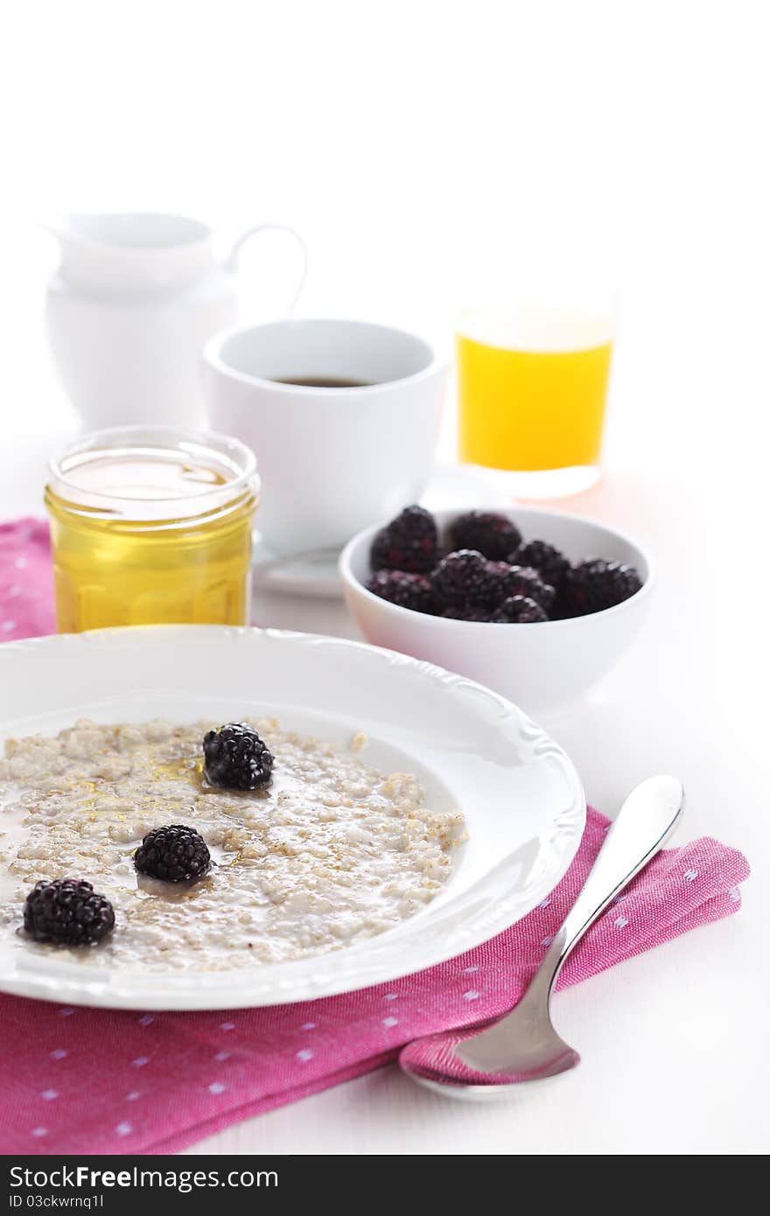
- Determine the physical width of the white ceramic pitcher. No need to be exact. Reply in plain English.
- To fit around the white ceramic pitcher, the fingers should spread 4 inches.
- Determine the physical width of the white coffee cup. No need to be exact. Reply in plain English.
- To fit around the white coffee cup, the fingers should spread 4 inches.
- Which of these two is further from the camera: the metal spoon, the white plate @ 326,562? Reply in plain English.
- Between the white plate @ 326,562 and the metal spoon, the one that lies farther from the camera is the white plate.
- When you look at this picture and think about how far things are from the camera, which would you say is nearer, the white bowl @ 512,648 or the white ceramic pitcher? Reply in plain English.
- Depth-wise, of the white bowl @ 512,648 and the white ceramic pitcher, the nearer is the white bowl.
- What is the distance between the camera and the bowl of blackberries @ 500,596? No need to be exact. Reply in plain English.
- The distance between the camera and the bowl of blackberries @ 500,596 comes out to 32 inches.
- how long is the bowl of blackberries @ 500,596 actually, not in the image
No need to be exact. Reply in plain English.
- At full length, the bowl of blackberries @ 500,596 measures close to 4 inches.
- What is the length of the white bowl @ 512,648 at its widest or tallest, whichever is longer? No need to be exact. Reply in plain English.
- The real-world length of the white bowl @ 512,648 comes to approximately 4 inches.
